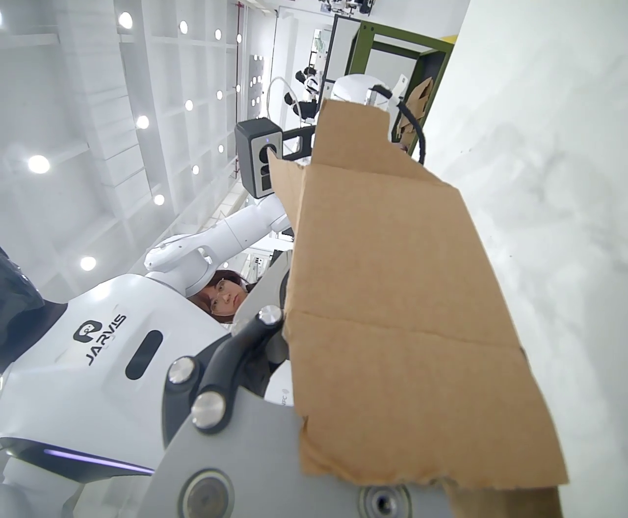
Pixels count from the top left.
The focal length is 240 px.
Euclidean distance the spot at x=296, y=53 to the carton at x=392, y=274	737 centimeters
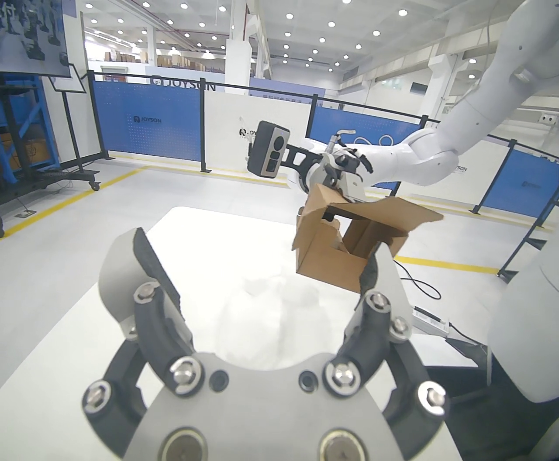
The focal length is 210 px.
Euclidean distance the spot at x=457, y=28 to the carton at x=331, y=256	612 centimeters
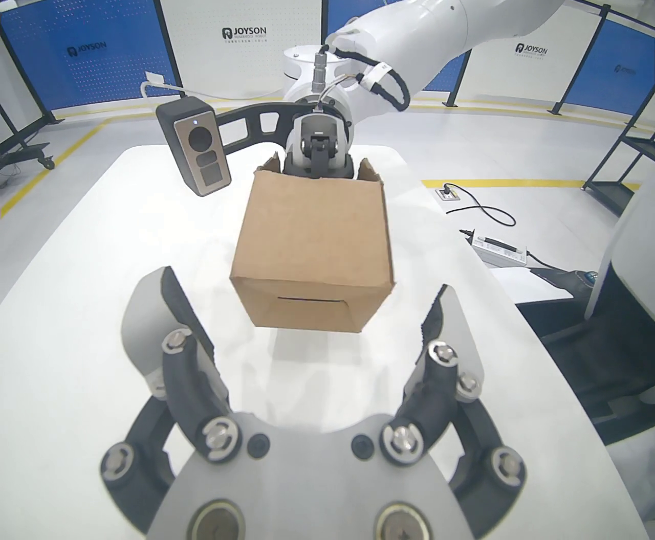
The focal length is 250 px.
Euclidean distance the carton at x=313, y=240 to the spot at x=399, y=126	274 centimeters
